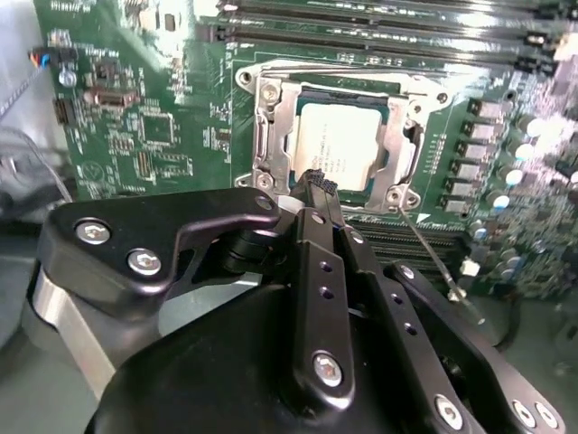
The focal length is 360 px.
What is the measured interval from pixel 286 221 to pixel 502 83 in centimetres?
12.6

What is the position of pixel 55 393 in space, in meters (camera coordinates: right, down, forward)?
(-0.102, 0.079, 0.155)

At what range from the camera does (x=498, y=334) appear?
0.21 metres

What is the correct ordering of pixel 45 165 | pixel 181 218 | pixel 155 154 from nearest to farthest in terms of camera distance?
1. pixel 181 218
2. pixel 155 154
3. pixel 45 165

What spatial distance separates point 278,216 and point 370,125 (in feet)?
0.26

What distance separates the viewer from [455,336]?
0.10 metres

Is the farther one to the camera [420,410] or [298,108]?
[298,108]

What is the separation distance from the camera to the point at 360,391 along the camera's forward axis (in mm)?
72

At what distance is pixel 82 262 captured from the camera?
0.219ft

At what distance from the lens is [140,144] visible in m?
0.19

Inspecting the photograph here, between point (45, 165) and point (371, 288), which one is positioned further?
point (45, 165)

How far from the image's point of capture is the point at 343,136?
0.563ft

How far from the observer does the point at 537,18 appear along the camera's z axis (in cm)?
14.8

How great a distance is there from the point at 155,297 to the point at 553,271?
0.24 metres

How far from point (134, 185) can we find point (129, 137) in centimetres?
2.8

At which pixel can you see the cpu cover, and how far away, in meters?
(273, 136), 0.178 meters

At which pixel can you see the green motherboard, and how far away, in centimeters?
(163, 136), 18.6 centimeters

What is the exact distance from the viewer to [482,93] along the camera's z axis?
6.61 inches

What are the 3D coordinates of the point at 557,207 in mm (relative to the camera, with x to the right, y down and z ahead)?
(150, -4, 196)

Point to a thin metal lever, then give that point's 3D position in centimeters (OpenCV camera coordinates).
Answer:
(434, 257), at (8.5, 2.5, 20.7)
